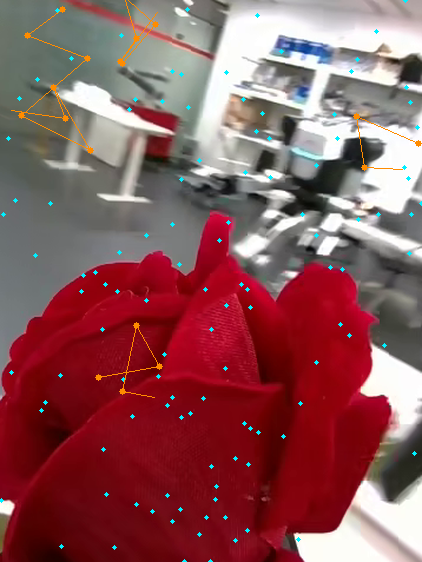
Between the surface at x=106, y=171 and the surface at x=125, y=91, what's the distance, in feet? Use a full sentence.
As the crow flies, the surface at x=106, y=171 to the surface at x=125, y=91 is 4.9ft.
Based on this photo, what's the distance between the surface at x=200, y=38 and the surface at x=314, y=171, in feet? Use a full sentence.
The 3D distance between the surface at x=200, y=38 and the surface at x=314, y=171 comes to 18.4ft.
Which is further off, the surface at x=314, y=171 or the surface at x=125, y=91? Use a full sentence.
Given the surface at x=314, y=171 and the surface at x=125, y=91, the farther one from the lens is the surface at x=125, y=91.
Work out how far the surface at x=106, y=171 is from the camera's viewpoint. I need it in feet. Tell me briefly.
The camera is separated from the surface at x=106, y=171 by 18.8ft.
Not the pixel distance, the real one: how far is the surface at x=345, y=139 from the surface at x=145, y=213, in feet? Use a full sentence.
As the crow flies, the surface at x=345, y=139 to the surface at x=145, y=213 is 8.8ft.
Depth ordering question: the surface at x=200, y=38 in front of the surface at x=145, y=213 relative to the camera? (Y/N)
N
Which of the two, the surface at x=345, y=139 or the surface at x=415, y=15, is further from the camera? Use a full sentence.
Between the surface at x=345, y=139 and the surface at x=415, y=15, the one lying at greater depth is the surface at x=415, y=15.
